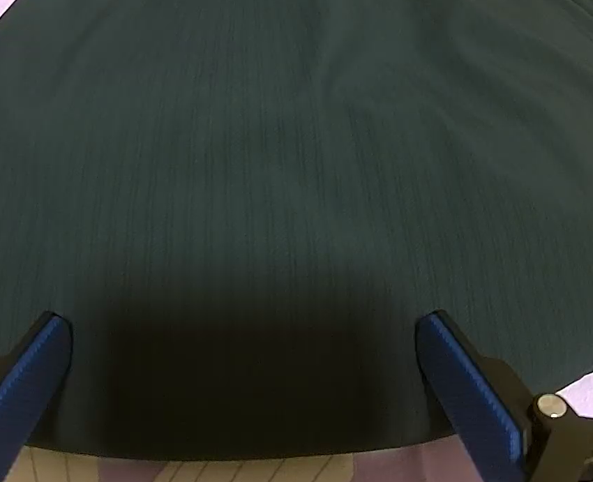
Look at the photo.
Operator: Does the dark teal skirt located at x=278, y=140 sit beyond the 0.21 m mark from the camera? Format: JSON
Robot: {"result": false}
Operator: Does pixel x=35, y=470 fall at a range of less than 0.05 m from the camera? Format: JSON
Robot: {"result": false}
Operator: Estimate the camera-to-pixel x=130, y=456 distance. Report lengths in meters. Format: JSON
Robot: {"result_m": 0.102}
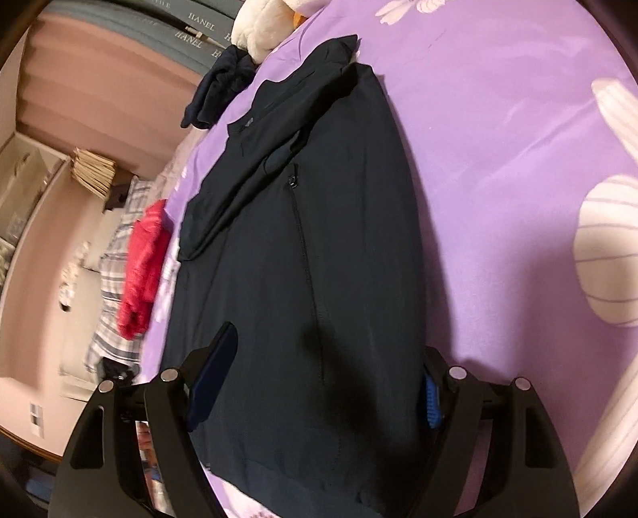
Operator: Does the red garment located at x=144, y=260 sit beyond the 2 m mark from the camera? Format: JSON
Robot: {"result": false}
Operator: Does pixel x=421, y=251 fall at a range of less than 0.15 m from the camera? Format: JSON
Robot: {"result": true}
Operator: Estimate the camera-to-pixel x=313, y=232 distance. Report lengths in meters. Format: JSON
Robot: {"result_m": 0.180}
